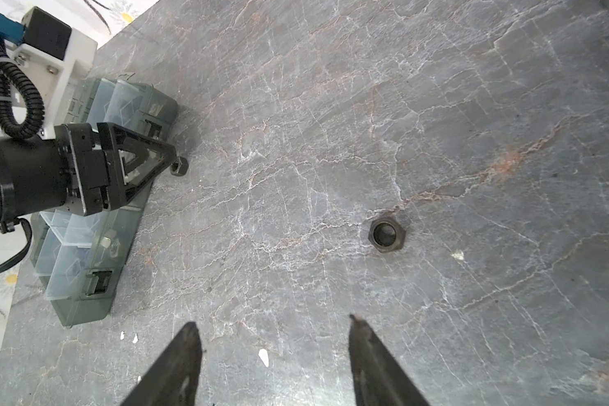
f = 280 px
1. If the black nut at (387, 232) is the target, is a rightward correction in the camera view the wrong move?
no
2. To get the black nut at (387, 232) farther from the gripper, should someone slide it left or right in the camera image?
right
